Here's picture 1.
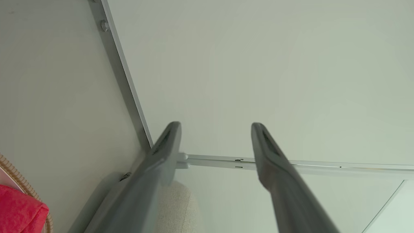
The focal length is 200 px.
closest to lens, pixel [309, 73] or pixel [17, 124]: pixel [17, 124]
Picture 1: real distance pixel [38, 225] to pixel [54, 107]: 31.5 centimeters
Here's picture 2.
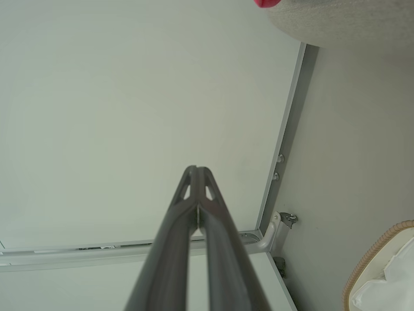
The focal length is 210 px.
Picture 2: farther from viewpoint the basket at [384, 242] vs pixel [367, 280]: pixel [367, 280]
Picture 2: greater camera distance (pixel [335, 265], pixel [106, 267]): pixel [106, 267]
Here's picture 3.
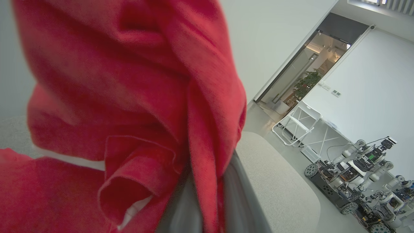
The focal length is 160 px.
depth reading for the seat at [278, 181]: 58.7 centimeters
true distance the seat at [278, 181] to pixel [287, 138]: 314.8 centimeters
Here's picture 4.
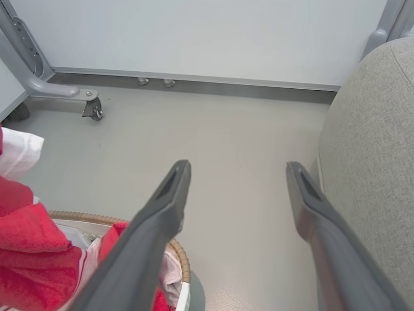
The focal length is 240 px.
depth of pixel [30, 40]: 72.9 centimeters
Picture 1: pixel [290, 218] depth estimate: 6.4 centimeters
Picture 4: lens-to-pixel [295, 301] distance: 40.0 centimeters
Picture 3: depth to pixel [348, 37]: 347.9 centimeters
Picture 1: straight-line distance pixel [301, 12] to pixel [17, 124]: 73.7 centimeters
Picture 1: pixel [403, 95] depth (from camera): 58.6 centimeters
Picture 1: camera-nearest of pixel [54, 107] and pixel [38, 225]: pixel [38, 225]
